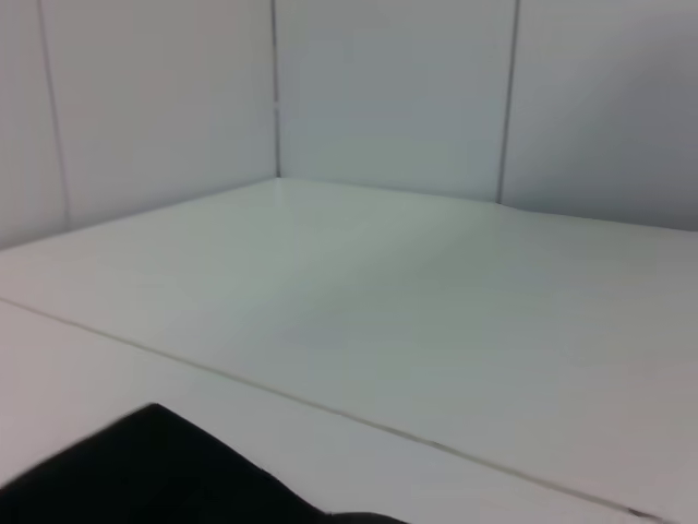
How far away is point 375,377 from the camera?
0.473m

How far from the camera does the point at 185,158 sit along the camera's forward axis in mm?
997

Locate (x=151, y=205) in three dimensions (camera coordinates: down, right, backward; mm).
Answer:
(-84, -298, -966)

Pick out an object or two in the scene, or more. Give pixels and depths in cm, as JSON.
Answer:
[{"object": "shirt", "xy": [165, 471], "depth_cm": 36.6}]

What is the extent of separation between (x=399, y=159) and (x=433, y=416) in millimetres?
662

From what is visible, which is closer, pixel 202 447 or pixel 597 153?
pixel 202 447

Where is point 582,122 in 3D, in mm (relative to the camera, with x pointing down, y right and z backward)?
(-184, 298, -872)

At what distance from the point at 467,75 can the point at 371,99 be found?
0.161 meters

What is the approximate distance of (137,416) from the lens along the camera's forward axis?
0.420 metres

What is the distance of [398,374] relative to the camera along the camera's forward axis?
1.564 feet

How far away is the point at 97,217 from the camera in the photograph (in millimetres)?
899

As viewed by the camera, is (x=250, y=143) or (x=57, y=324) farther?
(x=250, y=143)

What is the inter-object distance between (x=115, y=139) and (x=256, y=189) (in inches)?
10.47

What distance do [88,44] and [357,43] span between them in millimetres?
383

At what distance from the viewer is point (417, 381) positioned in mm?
467

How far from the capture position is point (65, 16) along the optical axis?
79.8 cm

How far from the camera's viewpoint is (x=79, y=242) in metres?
0.813

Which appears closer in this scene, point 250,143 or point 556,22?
point 556,22
